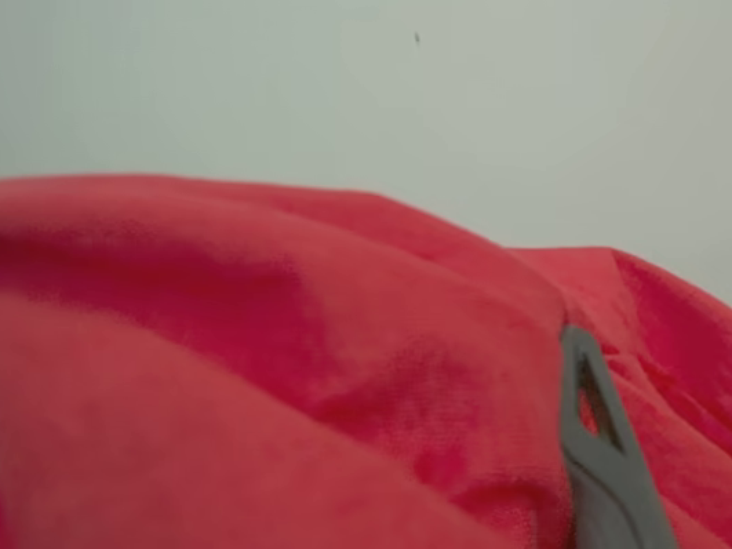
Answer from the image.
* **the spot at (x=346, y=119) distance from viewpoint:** 59.9 cm
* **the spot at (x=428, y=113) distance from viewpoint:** 58.6 cm
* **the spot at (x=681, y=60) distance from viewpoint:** 53.4 cm
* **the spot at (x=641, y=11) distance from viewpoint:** 52.8 cm
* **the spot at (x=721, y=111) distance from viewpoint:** 54.1 cm
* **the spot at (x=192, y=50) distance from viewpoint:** 60.0 cm
